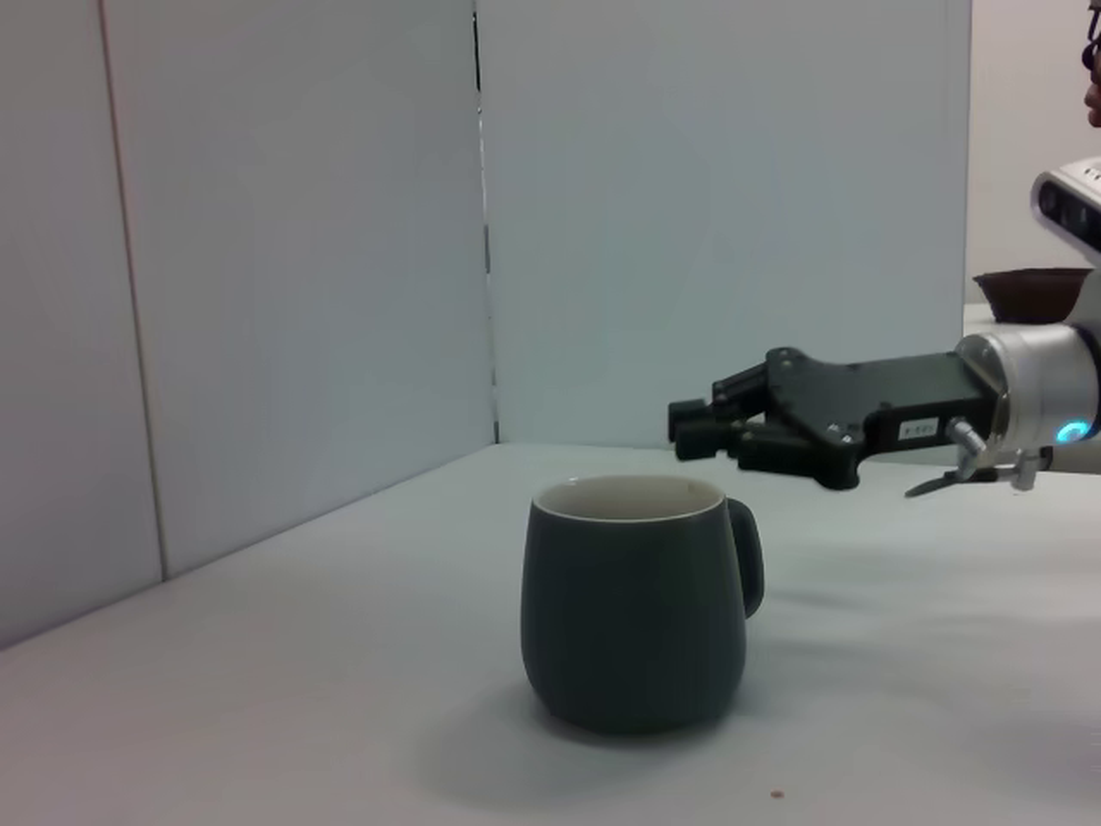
| grip width for the grey cup at (x=635, y=603) | 0.091 m |
| viewer distance to the grey cup at (x=635, y=603) | 0.398 m |
